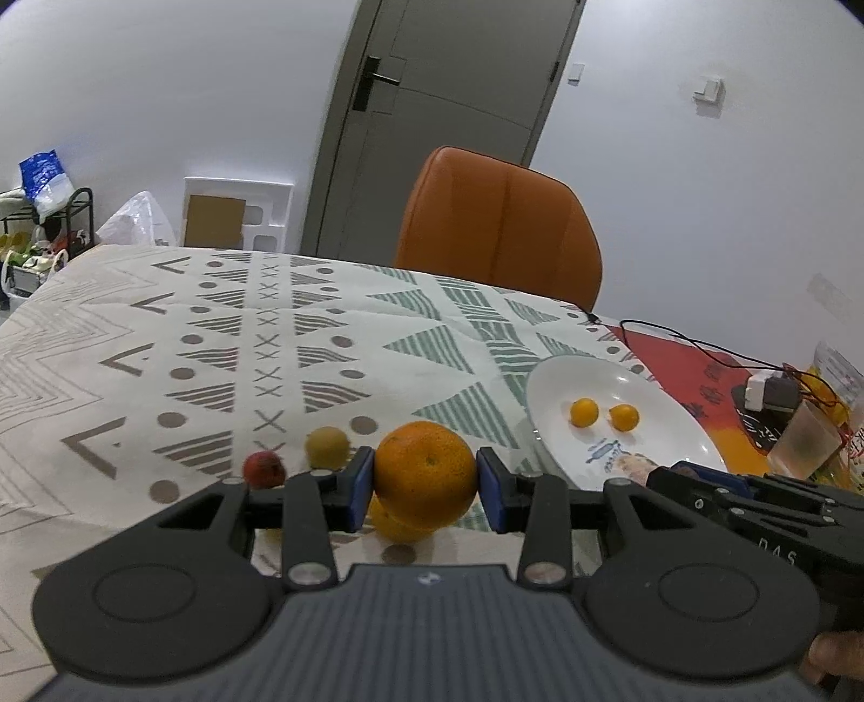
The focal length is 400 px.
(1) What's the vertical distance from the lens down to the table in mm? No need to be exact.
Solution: ~183 mm
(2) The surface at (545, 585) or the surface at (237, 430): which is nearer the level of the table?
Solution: the surface at (237, 430)
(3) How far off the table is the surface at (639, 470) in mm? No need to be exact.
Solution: ~16 mm
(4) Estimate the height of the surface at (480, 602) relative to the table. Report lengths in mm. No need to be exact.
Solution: ~127 mm
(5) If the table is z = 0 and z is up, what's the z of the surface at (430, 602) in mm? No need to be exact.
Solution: ~125 mm
